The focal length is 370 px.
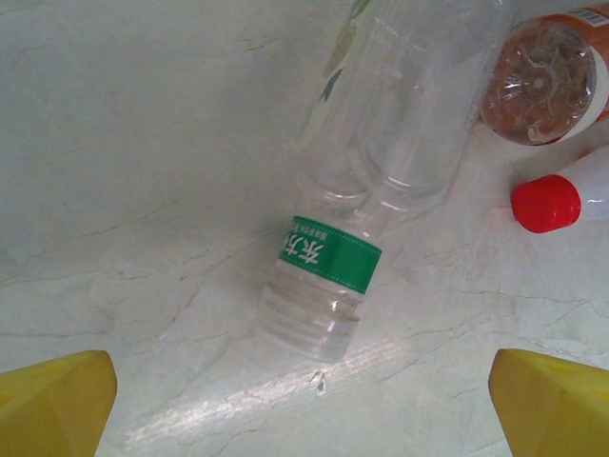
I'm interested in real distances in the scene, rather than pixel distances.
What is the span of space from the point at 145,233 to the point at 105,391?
0.083 meters

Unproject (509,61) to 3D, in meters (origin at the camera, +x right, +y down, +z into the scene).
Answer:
(0.101, -0.081, 0.177)

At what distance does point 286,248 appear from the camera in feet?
0.474

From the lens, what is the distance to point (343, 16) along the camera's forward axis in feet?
0.603

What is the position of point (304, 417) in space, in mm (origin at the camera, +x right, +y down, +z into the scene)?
(3, 94, 186)

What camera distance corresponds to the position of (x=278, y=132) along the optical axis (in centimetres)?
17.6

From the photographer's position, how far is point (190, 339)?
16.8cm

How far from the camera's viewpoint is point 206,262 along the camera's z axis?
169 millimetres

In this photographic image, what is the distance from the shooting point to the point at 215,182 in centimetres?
16.8

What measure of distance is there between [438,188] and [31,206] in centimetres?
15.9

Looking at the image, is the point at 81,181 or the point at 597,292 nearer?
the point at 81,181

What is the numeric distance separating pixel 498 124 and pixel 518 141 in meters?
0.013

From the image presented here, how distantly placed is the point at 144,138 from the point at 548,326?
0.840ft

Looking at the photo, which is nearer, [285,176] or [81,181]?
[81,181]

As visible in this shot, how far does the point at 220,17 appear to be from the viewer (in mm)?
166

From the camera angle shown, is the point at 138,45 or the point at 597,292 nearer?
the point at 138,45

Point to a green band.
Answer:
(328, 257)

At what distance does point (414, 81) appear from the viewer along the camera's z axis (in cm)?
13.8
